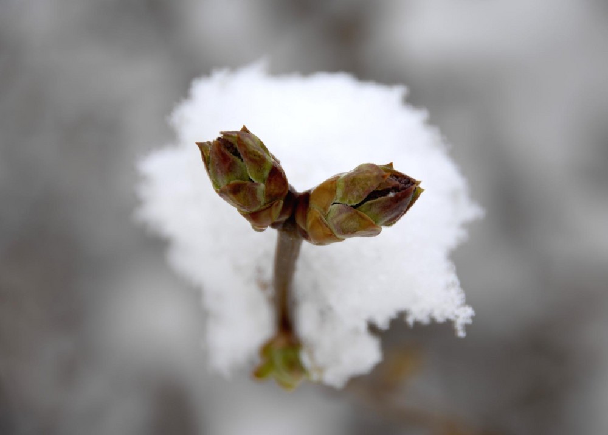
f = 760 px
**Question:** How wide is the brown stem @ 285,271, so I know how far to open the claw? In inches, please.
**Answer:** 0.1 in

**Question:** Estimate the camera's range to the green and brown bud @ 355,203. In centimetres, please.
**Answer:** It's 7.1 cm away.

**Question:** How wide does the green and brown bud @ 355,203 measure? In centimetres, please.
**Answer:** I'd estimate 0.6 cm.

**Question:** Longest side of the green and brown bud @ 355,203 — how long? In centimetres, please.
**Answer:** I make the green and brown bud @ 355,203 about 1.2 cm.

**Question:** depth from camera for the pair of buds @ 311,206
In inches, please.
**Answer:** Close to 2.9 in.

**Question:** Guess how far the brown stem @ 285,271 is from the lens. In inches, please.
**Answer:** That's 3.4 in.

